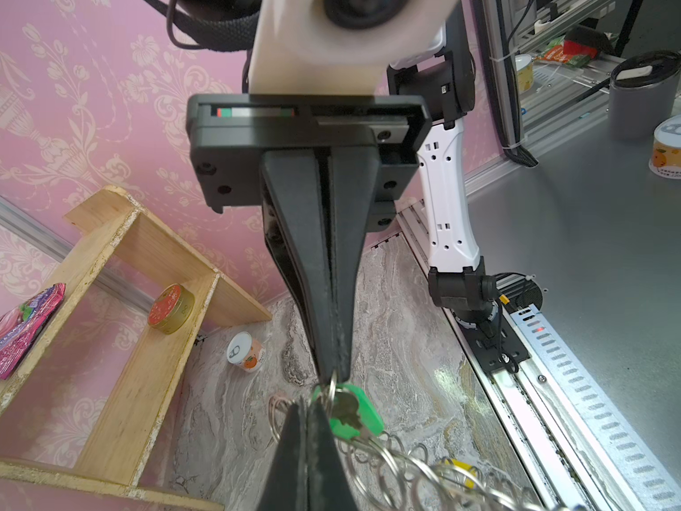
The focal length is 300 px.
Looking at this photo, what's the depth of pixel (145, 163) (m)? 0.590
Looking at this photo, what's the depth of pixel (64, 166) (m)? 0.559
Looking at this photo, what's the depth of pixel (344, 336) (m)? 0.109
